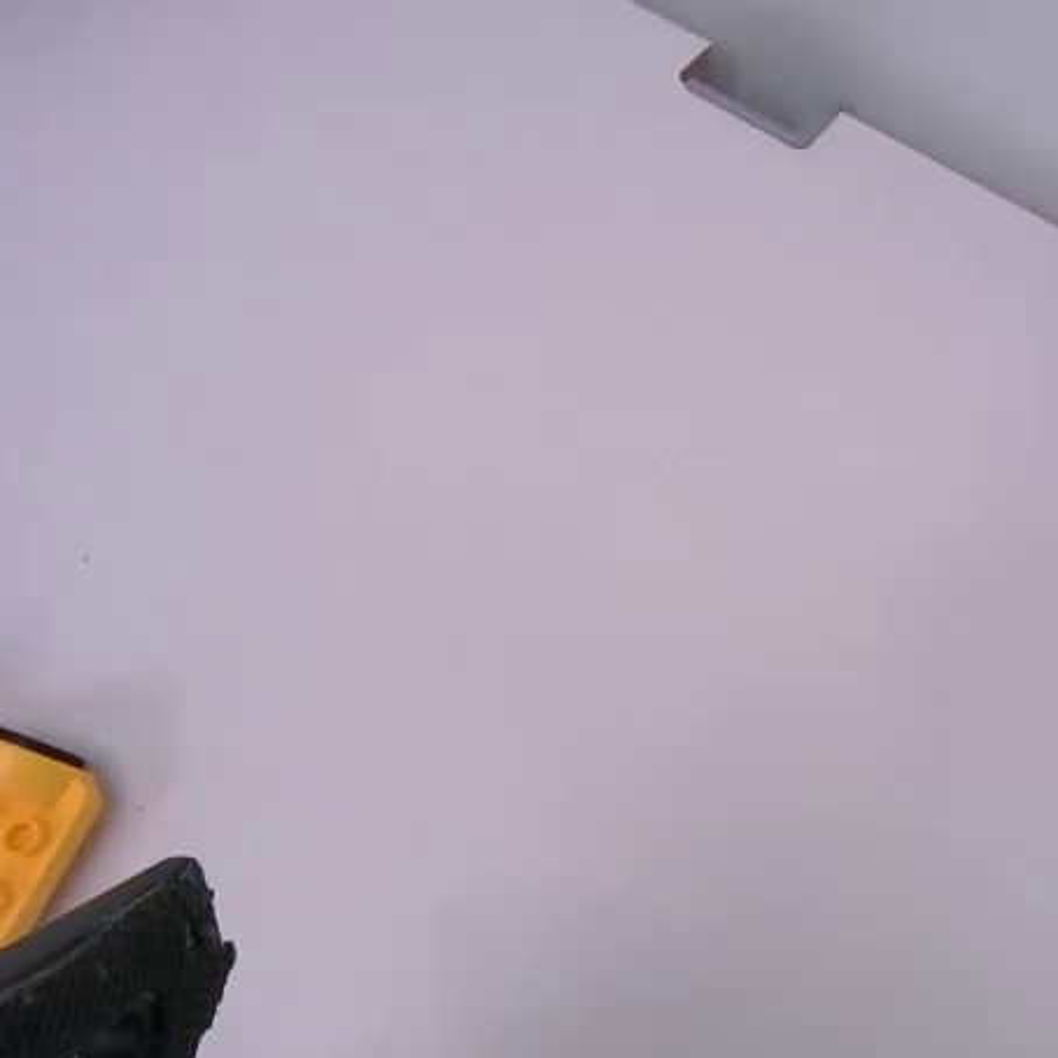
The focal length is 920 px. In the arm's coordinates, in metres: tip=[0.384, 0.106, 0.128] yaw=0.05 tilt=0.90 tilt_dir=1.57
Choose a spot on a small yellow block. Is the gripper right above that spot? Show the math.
Small yellow block: at (3, 805)
Where the gripper would land: (623, 966)
Error right in the picture ≈ -0.159 m
Error up in the picture ≈ 0.037 m
Picture right, in the arm's axes = (cos(yaw), sin(yaw)) = (cos(0.05), sin(0.05)) = (0.999, 0.050)
Picture up, in the arm's axes = (-sin(yaw), cos(yaw)) = (-0.050, 0.999)
Move = error right × picture right + error up × picture up = -0.159 × (0.999, 0.050) + 0.037 × (-0.050, 0.999) = (-0.161, 0.029) m
Target = tip + move = (0.384, 0.106) + (-0.161, 0.029) = (0.223, 0.135) m
Length of the move = √((-0.161)² + 0.029²) = 0.164 m
Lined up (within 0.02 m)? 0.164 ≥ 0.02, so no
